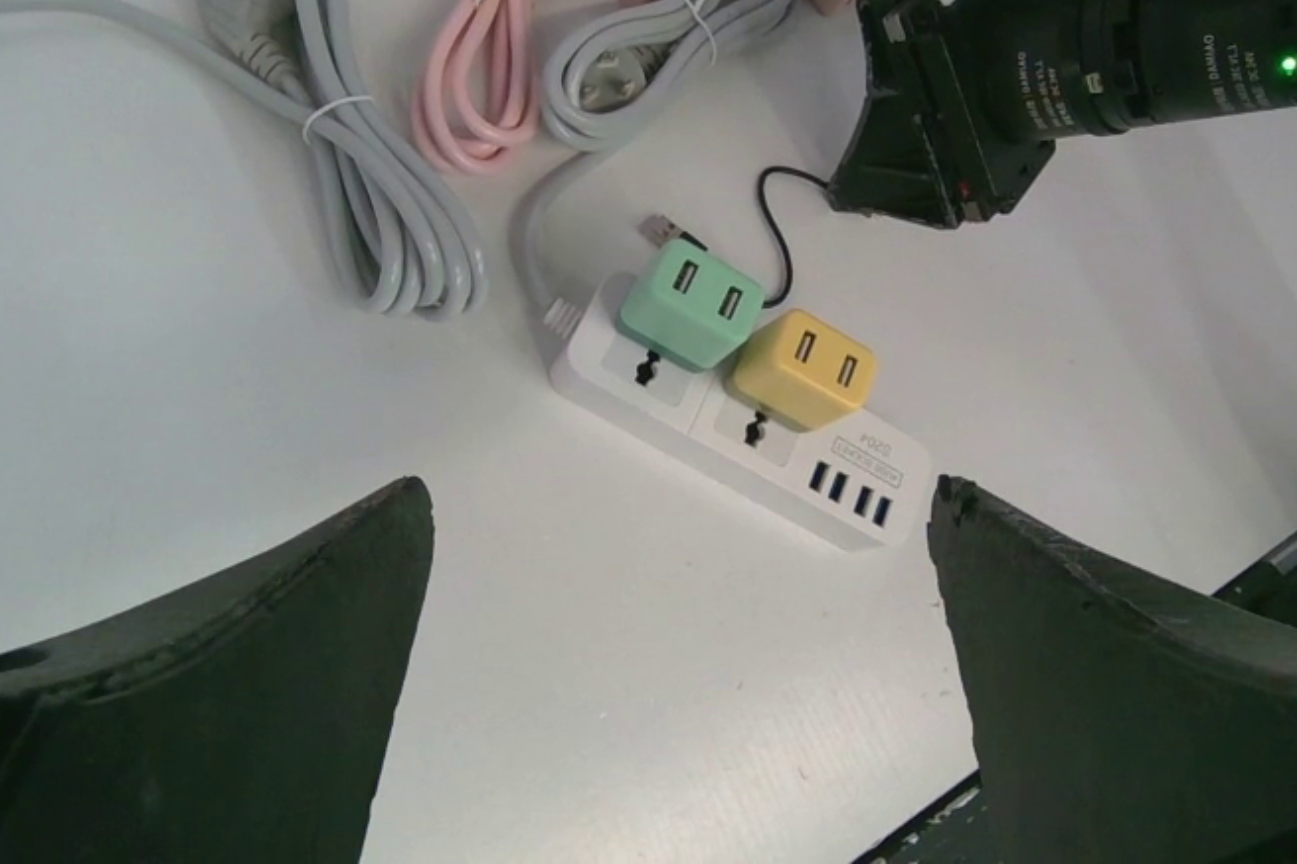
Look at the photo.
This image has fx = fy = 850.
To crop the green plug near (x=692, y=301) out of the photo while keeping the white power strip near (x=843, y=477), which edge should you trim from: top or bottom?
top

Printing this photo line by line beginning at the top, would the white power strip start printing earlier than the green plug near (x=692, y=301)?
no

